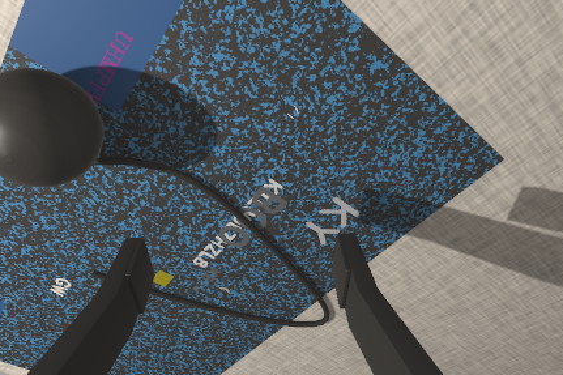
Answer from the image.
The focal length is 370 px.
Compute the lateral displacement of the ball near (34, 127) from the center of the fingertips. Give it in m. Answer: Left: 0.09 m
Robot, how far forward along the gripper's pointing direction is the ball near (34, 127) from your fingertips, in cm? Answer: 3 cm
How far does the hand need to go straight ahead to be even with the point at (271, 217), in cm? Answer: 8 cm
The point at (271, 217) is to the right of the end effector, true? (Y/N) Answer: Y
